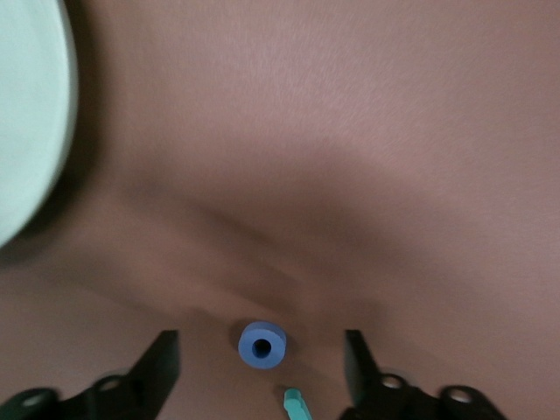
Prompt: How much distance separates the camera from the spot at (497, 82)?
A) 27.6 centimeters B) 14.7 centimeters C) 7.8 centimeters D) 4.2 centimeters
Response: B

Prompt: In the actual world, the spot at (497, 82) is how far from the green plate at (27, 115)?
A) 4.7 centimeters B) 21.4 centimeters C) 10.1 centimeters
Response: B

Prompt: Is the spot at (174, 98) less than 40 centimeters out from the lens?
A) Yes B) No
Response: A

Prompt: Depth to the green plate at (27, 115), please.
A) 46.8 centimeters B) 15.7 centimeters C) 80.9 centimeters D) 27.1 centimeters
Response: B

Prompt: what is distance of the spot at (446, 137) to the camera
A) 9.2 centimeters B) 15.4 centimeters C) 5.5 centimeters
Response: B

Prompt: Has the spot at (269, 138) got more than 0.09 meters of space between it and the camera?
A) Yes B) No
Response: A

